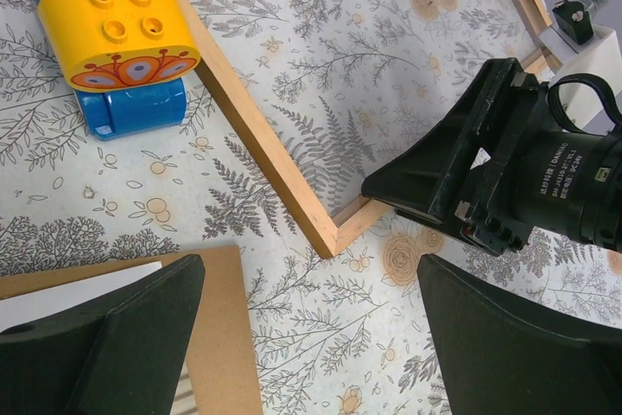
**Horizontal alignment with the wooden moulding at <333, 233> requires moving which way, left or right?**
Right.

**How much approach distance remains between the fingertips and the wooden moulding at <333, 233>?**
About 3.1 in.

